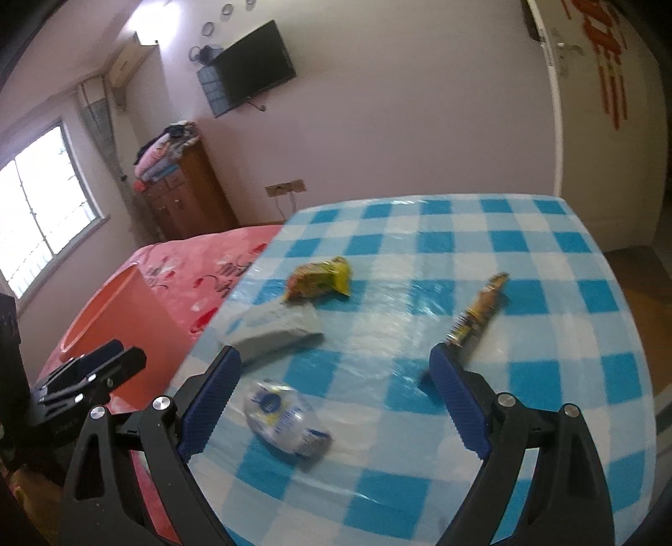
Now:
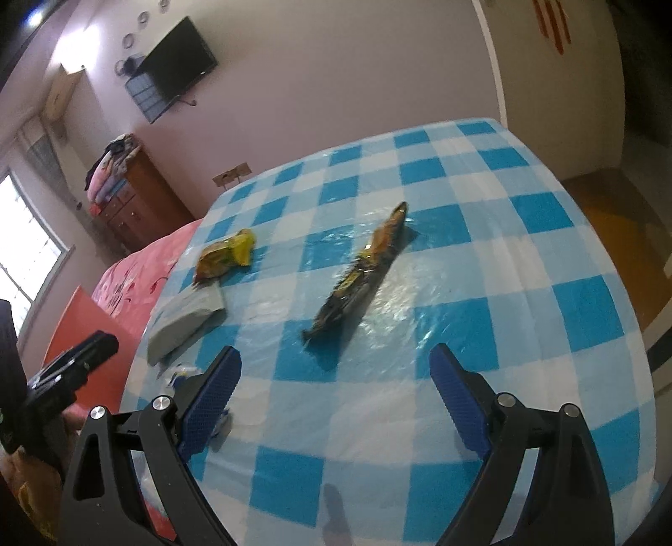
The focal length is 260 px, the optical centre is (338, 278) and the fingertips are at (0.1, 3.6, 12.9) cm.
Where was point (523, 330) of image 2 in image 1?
[580, 387]
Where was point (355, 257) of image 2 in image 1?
[465, 313]
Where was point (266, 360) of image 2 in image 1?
[374, 391]
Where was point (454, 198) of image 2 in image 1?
[536, 274]
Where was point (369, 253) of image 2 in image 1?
[476, 312]
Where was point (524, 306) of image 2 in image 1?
[582, 369]
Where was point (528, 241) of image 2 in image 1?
[587, 319]
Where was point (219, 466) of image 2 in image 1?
[310, 486]
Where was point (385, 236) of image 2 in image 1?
[489, 299]
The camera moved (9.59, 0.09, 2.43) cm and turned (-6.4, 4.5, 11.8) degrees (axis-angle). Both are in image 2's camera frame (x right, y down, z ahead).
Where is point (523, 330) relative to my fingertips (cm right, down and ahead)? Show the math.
Match in image 1: (580, 387)
Lens distortion: too large to triangulate
Depth by eye ≈ 14.0 cm
Right of the camera ≈ 12.6 cm
Down from the camera ≈ 3.5 cm
From the fingertips = (right, down, depth) - fingertips = (12.6, 3.5, 14.0) - (0.1, 3.6, 12.9) = (12.5, -0.1, 1.1) cm
Is that point where the fingertips would close? no
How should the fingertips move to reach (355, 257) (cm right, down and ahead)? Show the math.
Match in image 1: (465, 313)
Lens distortion: too large to triangulate
Depth by eye ≈ 22.8 cm
Right of the camera = (x - centre x) × depth / focal length = (355 - 338) × 22.8 / 260 = 1.5 cm
Down from the camera = (y - centre y) × depth / focal length = (257 - 278) × 22.8 / 260 = -1.8 cm
From the fingertips = (right, down, depth) - fingertips = (1.5, -1.8, 22.8) - (0.1, 3.6, 12.9) = (1.4, -5.4, 9.9) cm
Is that point where the fingertips would close? no
